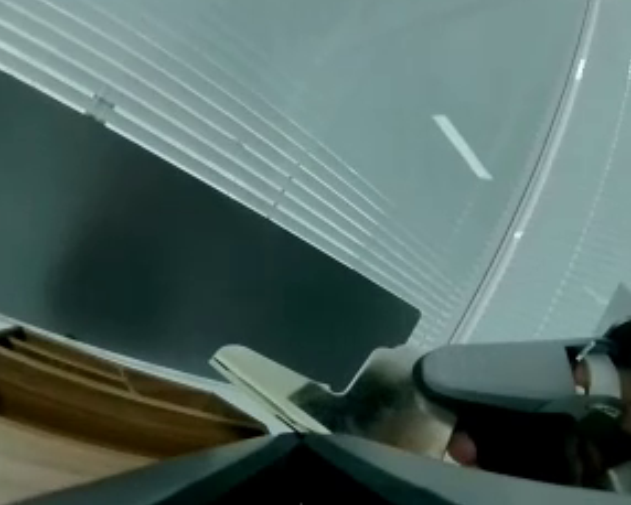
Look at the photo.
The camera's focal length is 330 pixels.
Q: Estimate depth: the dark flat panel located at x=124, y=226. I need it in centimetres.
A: That's 37.9 centimetres.
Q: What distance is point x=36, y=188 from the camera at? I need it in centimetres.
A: 30.7 centimetres or so.
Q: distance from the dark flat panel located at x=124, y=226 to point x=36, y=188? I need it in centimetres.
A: It's about 11.3 centimetres.
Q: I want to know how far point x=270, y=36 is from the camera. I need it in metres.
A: I'd estimate 0.484 metres.
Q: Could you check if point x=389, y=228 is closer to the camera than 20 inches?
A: No.
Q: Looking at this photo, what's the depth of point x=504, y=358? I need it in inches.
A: Maybe 5.9 inches.
